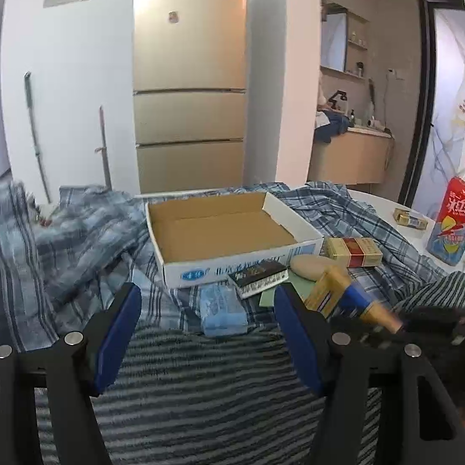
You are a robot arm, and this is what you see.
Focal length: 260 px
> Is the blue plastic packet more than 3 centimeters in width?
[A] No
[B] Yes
[B] Yes
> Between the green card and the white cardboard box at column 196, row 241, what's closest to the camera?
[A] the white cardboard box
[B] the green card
[B] the green card
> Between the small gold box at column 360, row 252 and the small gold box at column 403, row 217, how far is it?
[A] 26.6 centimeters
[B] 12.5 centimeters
[A] 26.6 centimeters
